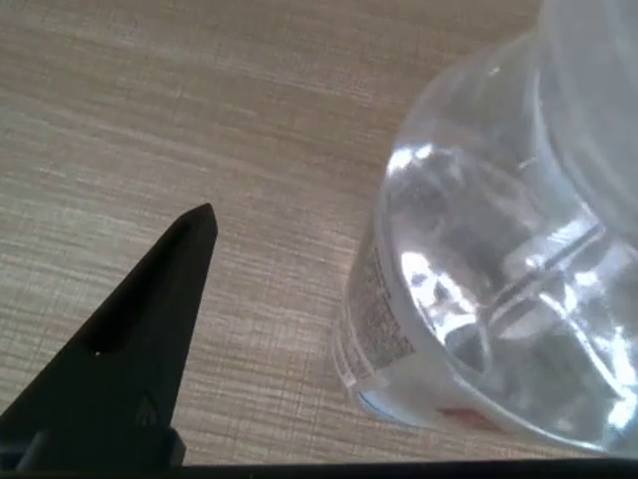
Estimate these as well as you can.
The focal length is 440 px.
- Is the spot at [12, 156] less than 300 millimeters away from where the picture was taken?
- Yes
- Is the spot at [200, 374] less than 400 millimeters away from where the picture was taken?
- Yes
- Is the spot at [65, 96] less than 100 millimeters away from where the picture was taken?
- No
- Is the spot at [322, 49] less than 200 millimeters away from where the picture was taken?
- No
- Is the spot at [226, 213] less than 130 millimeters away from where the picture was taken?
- No
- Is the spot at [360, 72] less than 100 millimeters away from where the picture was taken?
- No
